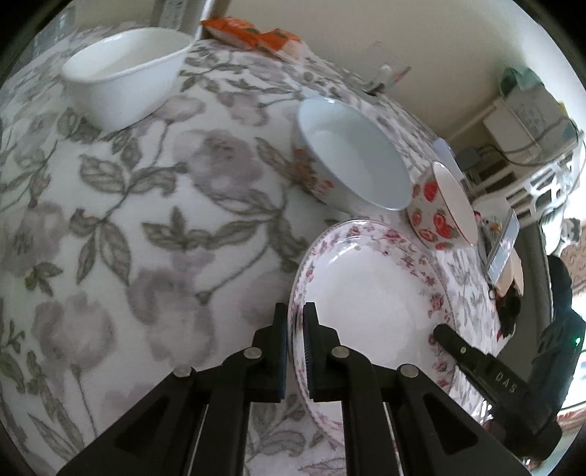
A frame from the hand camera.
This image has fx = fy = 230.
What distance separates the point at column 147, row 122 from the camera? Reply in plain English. Depth: 13.7 cm.
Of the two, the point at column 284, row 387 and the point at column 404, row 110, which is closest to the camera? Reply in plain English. It's the point at column 284, row 387.
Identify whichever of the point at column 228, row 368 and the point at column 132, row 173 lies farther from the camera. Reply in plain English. Looks like the point at column 132, row 173.
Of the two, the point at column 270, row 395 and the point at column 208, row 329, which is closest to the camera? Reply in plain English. The point at column 270, row 395 is closer to the camera.
